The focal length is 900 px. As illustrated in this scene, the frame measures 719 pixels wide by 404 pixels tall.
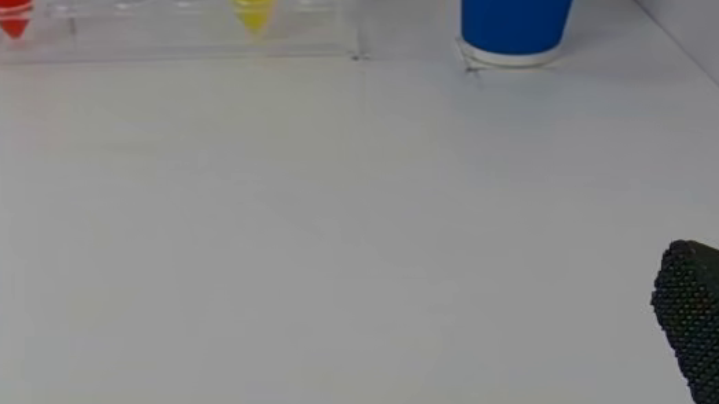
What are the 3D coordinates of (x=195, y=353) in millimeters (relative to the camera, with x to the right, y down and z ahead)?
(-61, 56, 324)

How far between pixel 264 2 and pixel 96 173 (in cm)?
16.8

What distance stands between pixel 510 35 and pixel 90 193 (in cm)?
25.9

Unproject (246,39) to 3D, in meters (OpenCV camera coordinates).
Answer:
(-0.070, -0.098, 0.557)

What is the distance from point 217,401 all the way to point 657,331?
167 mm

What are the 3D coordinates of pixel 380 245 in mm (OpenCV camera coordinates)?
(8, 19, 390)

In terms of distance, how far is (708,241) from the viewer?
0.40 metres

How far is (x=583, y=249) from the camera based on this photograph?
393 millimetres

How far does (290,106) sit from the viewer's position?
1.639 ft

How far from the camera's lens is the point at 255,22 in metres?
0.55

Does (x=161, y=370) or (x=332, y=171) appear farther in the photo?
(x=332, y=171)

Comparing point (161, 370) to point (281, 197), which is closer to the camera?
point (161, 370)

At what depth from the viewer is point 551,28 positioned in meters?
0.54

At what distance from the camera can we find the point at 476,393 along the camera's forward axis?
31.3 centimetres

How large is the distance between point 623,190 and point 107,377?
0.838 ft

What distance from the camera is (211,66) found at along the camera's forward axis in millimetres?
544

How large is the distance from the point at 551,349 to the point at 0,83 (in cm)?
35.8

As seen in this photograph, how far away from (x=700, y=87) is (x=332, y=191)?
238 mm

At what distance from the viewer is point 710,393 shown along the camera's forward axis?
0.381 feet

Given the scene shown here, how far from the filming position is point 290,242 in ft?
1.27
